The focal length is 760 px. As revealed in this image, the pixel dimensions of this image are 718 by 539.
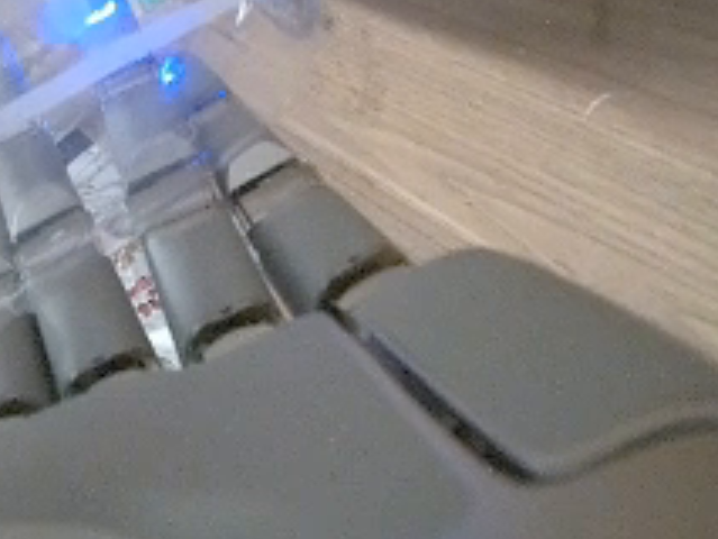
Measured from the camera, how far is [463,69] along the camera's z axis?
0.700 ft

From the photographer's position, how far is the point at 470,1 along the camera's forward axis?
0.19 meters

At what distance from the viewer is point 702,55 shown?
0.16 meters

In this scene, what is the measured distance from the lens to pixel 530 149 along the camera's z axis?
22.0 cm

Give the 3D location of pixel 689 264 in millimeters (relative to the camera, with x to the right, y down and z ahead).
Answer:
(70, -2, 210)

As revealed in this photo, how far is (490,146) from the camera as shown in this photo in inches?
9.10

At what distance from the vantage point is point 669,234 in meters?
0.21

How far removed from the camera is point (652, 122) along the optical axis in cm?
18.3

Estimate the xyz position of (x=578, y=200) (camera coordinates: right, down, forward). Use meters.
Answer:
(0.051, -0.017, 0.222)

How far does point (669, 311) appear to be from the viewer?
9.14 inches

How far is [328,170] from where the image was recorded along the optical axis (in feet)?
1.10
